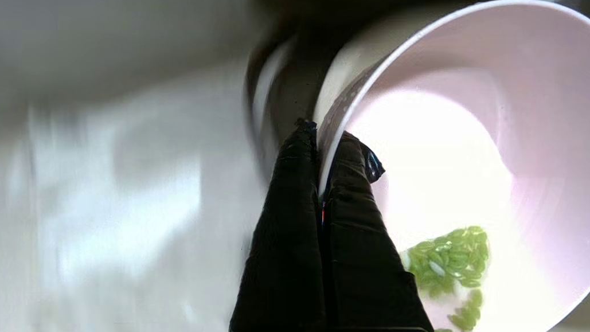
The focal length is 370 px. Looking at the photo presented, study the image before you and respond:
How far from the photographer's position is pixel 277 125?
25.6 centimetres

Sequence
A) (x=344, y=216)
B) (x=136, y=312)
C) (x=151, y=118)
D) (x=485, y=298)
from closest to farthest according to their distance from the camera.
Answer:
1. (x=344, y=216)
2. (x=485, y=298)
3. (x=136, y=312)
4. (x=151, y=118)

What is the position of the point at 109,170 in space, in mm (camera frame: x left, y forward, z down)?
(190, 376, 5)

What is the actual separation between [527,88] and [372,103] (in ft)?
0.236

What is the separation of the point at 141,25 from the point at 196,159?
0.146m

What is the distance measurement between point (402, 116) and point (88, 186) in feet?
1.059

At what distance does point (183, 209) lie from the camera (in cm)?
37.0

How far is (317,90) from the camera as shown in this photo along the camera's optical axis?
0.270 meters

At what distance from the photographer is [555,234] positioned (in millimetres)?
180

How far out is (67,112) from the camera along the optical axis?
399mm

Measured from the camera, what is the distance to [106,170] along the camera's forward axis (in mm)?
376

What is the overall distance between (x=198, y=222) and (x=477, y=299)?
10.32 inches

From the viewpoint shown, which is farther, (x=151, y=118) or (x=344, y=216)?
(x=151, y=118)

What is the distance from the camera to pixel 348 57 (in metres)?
0.291

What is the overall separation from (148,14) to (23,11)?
106 millimetres

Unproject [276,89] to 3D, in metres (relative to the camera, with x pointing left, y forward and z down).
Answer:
(0.014, 0.271, -0.055)

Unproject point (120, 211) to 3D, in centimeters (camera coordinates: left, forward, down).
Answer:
(17.3, 36.2, 4.5)

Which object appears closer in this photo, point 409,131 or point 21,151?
point 409,131

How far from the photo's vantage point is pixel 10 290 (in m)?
0.326

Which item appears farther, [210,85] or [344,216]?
[210,85]

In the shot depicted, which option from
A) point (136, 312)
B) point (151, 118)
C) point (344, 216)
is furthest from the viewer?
point (151, 118)

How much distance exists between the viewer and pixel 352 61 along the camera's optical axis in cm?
29.0

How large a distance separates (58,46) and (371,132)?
13.01 inches
